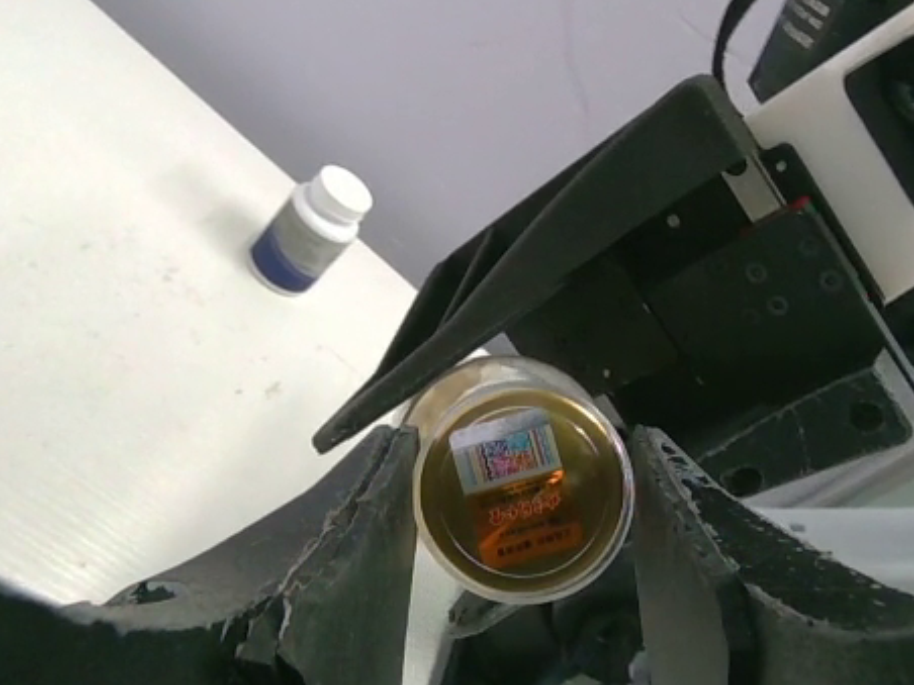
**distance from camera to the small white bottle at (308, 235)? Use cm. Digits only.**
51.6

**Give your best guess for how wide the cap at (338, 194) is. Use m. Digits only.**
0.038

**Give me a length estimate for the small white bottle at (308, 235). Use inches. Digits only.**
3.7

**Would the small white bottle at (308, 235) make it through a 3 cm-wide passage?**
no

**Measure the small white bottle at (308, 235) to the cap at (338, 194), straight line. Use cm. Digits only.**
3.3

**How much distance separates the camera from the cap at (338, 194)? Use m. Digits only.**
0.511

